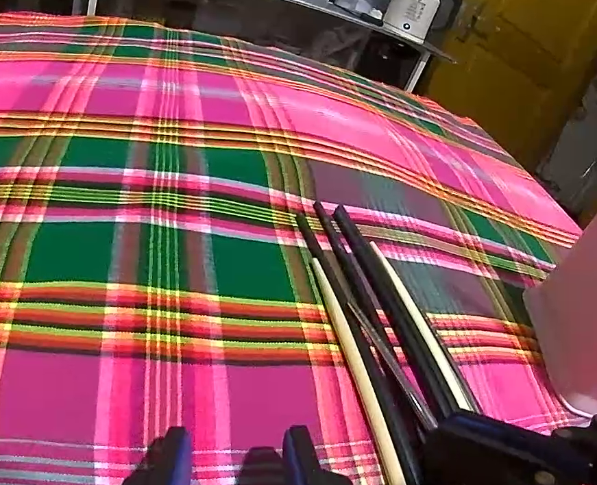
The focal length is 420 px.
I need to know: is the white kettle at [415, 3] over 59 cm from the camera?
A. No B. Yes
B.
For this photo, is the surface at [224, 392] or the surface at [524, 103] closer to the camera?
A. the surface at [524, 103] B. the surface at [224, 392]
B.
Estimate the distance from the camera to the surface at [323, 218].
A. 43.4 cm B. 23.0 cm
B.
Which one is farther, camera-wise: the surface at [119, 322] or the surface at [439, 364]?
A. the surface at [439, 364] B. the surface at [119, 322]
A.
